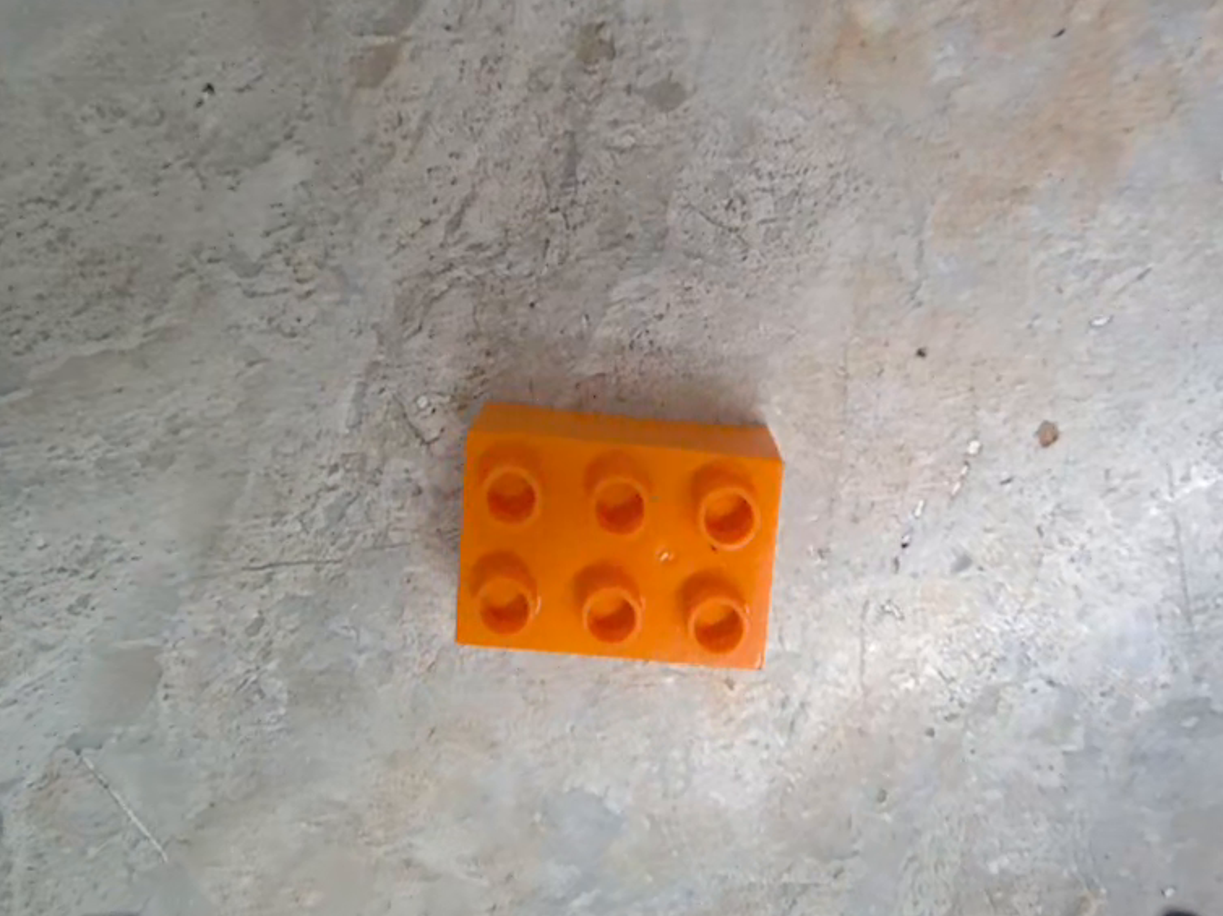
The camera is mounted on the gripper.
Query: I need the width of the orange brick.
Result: roughly 46 millimeters
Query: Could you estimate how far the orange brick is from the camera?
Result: roughly 161 millimeters
